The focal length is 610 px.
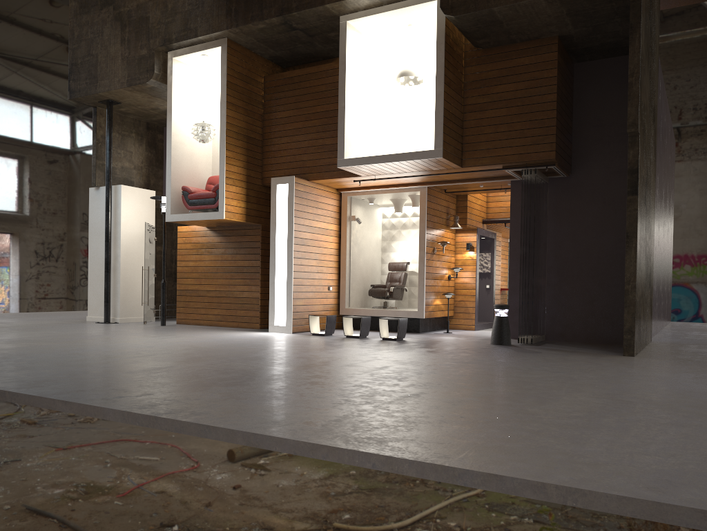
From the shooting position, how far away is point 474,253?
13739 mm

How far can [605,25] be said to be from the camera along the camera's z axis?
9519 mm

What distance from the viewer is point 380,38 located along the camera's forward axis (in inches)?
455

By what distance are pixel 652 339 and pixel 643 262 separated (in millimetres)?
2941

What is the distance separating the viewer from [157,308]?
16158mm

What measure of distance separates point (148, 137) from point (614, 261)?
11.6 m

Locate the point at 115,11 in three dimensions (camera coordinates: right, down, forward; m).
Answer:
(-5.10, -6.10, 13.12)

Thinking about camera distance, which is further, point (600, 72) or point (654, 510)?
point (600, 72)

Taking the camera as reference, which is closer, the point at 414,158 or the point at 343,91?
the point at 414,158

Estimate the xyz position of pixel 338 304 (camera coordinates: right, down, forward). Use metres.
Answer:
(-0.33, 0.19, 13.51)

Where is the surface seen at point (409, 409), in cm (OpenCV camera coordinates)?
(43, 87, 470)

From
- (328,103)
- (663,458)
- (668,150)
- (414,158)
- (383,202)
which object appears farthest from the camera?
(668,150)

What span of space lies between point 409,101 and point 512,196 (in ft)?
9.06

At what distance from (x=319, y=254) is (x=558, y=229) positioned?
4750 millimetres

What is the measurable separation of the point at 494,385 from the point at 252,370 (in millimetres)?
2582

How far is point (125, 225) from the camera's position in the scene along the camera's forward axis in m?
14.3

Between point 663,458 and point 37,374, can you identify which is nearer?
point 663,458

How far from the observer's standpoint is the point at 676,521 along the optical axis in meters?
2.69

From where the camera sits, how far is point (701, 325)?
17.6 meters

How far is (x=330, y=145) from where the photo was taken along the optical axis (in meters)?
12.1

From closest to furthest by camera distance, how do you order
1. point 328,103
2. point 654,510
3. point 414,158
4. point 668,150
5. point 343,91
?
point 654,510
point 414,158
point 343,91
point 328,103
point 668,150

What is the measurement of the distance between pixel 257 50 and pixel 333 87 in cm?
188

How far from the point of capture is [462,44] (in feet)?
35.0
